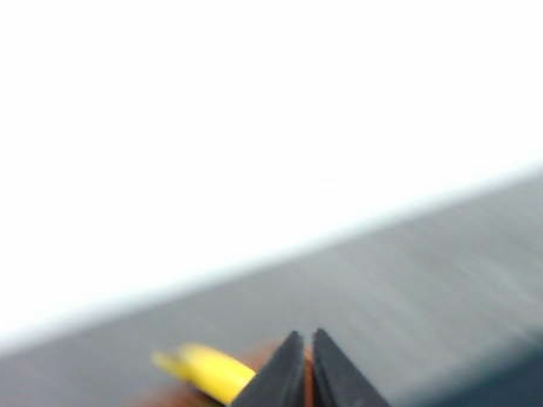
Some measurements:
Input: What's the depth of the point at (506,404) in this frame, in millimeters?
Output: roughly 516 millimeters
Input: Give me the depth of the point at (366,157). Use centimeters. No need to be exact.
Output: roughly 86 centimeters
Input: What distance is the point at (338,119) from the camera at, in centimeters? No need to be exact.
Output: roughly 81 centimeters
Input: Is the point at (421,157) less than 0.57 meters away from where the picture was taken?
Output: no
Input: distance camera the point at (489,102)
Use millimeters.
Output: roughly 935 millimeters
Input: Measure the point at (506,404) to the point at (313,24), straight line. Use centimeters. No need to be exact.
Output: roughly 52 centimeters
